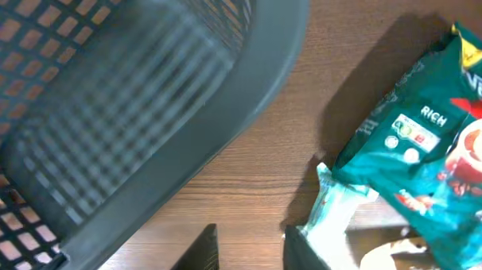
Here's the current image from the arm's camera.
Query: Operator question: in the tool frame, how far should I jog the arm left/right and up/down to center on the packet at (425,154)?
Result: right by 0.185 m, then down by 0.055 m
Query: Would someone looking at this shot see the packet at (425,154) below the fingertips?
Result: no
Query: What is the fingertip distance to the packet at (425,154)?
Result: around 0.261 m
